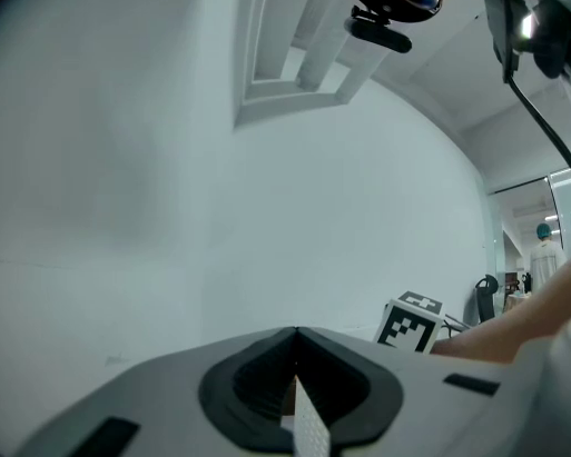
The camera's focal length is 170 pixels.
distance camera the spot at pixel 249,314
50.3 centimeters from the camera.
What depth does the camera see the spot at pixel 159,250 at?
The depth is 23.6 centimeters.
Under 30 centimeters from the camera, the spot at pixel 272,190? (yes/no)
No.
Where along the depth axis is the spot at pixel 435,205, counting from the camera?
Around 88.1 centimeters.
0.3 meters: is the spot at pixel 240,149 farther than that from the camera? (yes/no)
Yes.
